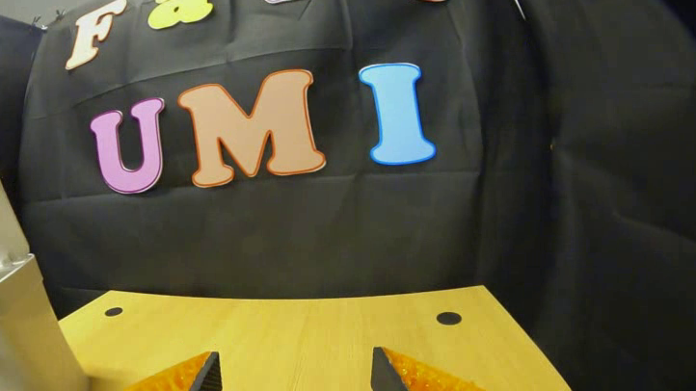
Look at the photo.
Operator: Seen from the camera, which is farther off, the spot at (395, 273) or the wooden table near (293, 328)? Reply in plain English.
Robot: The spot at (395, 273) is further.
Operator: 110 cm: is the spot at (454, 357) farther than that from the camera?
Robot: No
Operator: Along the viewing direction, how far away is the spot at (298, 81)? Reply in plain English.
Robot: I'd estimate 77.3 cm.
